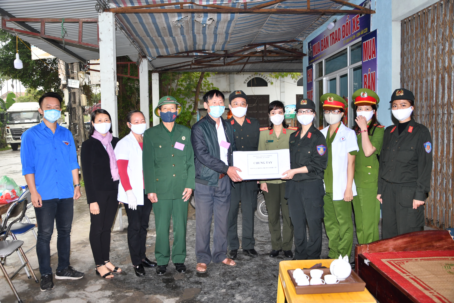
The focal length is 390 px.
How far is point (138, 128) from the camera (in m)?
3.72
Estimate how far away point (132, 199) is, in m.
3.67
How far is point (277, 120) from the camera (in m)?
4.01
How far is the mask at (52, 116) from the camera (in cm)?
349.0
